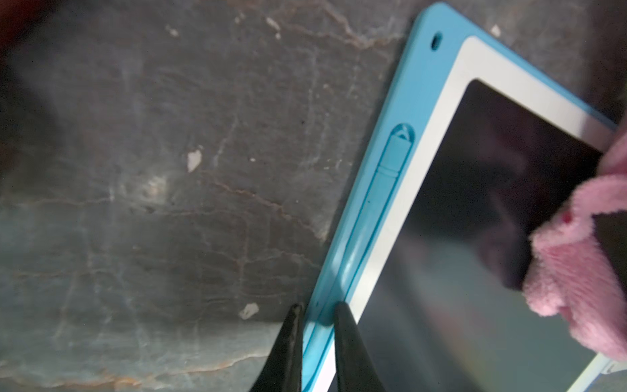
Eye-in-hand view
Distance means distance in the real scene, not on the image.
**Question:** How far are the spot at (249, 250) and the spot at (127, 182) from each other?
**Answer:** 4.0 centimetres

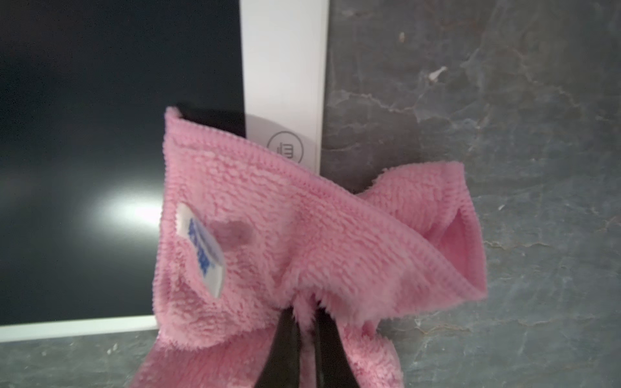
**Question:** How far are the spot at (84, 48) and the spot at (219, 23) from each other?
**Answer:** 4.2 centimetres

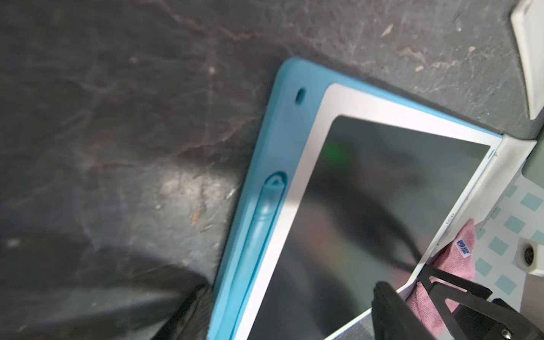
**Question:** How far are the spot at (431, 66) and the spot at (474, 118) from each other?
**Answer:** 7.3 centimetres

